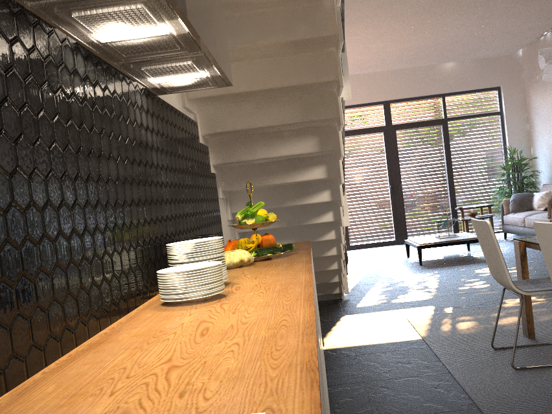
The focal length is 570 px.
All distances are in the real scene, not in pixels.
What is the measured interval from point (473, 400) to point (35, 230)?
2538mm

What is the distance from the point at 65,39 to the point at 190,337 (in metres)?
0.89

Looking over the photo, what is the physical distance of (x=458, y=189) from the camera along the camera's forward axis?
11566 mm

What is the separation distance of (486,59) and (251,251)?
9.91 metres

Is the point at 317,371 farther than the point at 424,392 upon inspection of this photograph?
No

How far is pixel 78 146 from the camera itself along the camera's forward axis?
1.60 metres

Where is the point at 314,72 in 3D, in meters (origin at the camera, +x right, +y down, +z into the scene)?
(0.21, -0.74, 3.21)

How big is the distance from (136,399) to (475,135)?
11534mm

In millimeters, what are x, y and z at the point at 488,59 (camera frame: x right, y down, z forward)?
(4202, -2914, 11321)

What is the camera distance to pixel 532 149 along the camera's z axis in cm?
1126

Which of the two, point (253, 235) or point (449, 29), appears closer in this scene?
point (253, 235)

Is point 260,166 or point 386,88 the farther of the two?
point 386,88

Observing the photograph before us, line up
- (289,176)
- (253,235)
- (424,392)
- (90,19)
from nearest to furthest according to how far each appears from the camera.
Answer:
1. (90,19)
2. (253,235)
3. (424,392)
4. (289,176)

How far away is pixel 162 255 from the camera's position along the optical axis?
2.33 m

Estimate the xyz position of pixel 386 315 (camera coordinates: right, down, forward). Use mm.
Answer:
(1034, 1013, 5323)

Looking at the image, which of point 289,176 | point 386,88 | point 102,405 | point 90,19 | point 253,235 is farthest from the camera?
point 386,88

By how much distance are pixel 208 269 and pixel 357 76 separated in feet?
33.4

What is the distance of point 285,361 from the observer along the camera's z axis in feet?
3.52

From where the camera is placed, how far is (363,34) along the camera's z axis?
836 centimetres

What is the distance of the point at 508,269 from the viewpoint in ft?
23.1

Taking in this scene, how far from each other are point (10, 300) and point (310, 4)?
2.24 meters

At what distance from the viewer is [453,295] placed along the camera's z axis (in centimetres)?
583

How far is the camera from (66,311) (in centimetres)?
139
